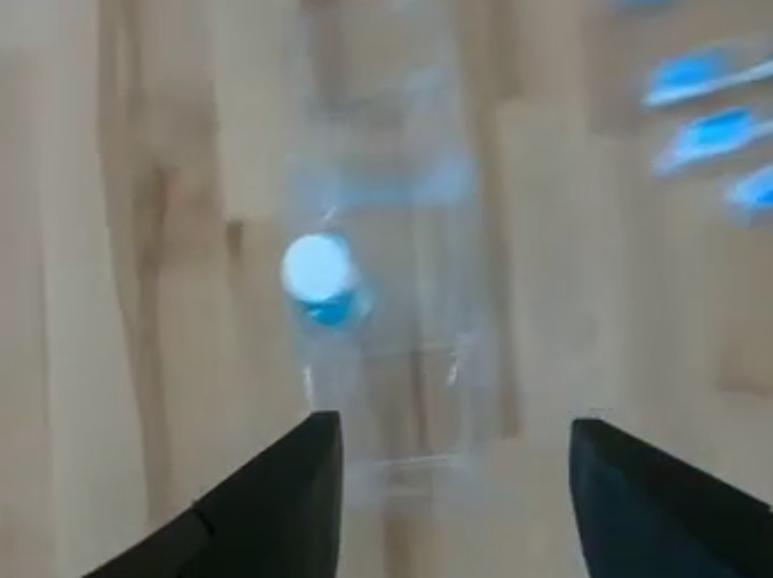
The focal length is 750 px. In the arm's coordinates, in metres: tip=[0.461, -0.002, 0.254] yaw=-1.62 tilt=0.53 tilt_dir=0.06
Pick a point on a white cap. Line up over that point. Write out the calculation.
White cap: at (319, 274)
Spot straight below the gripper: (445, 449)
Gap right in the picture ≈ -0.055 m
Gap up in the picture ≈ 0.076 m
Picture right, in the arm's axes = (cos(yaw), sin(yaw)) = (cos(-1.62), sin(-1.62)) = (-0.049, -0.999)
Picture up, in the arm's axes = (-sin(yaw), cos(yaw)) = (0.999, -0.049)
Move = gap right * picture right + gap up * picture up = -0.055 * (-0.049, -0.999) + 0.076 * (0.999, -0.049) = (0.079, 0.051) m
Target = tip + move = (0.461, -0.002) + (0.079, 0.051) = (0.540, 0.049) m
Distance to move = sqrt(0.079^2 + 0.051^2) = 0.094 m
Lined up to begin with (within 0.02 m)? 0.094 >= 0.02, so no
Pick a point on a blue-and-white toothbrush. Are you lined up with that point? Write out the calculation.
Blue-and-white toothbrush: at (700, 72)
Spot straight below the gripper: (445, 449)
Gap right in the picture ≈ 0.124 m
Gap up in the picture ≈ 0.178 m
Picture right, in the arm's axes = (cos(yaw), sin(yaw)) = (cos(-1.62), sin(-1.62)) = (-0.049, -0.999)
Picture up, in the arm's axes = (-sin(yaw), cos(yaw)) = (0.999, -0.049)
Move = gap right * picture right + gap up * picture up = 0.124 * (-0.049, -0.999) + 0.178 * (0.999, -0.049) = (0.172, -0.133) m
Target = tip + move = (0.461, -0.002) + (0.172, -0.133) = (0.633, -0.135) m
Distance to move = sqrt(0.172^2 + (-0.133)^2) = 0.217 m
Lined up (within 0.02 m)? 0.217 >= 0.02, so no
